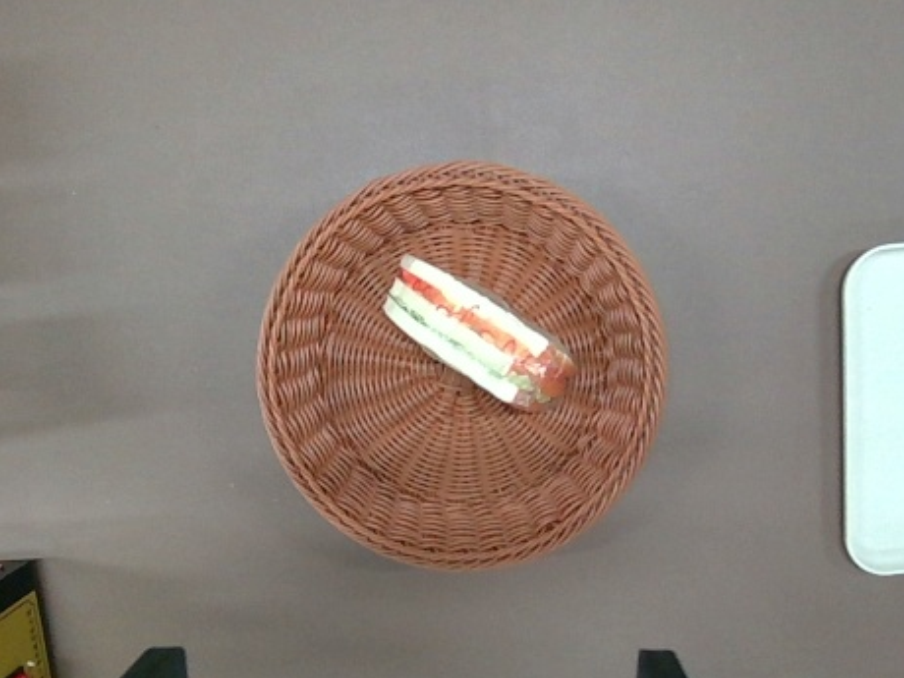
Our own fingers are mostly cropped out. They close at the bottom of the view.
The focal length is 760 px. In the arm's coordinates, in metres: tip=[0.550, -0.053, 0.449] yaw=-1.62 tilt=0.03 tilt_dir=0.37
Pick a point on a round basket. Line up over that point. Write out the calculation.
Round basket: at (333, 439)
Going straight down, the gripper lands at: (463, 406)
Gap right in the image ~ -0.101 m
Gap up in the image ~ -0.024 m
Image right, in the arm's axes = (cos(yaw), sin(yaw)) = (cos(-1.62), sin(-1.62)) = (-0.049, -0.999)
Image up, in the arm's axes = (-sin(yaw), cos(yaw)) = (0.999, -0.049)
Move = gap right * image right + gap up * image up = -0.101 * (-0.049, -0.999) + (-0.024) * (0.999, -0.049) = (-0.019, 0.102) m
Goal = tip + move = (0.550, -0.053) + (-0.019, 0.102) = (0.531, 0.049) m
Length of the move = sqrt((-0.019)**2 + 0.102**2) = 0.104 m
Lined up to begin with (within 0.02 m)? 0.104 >= 0.02, so no
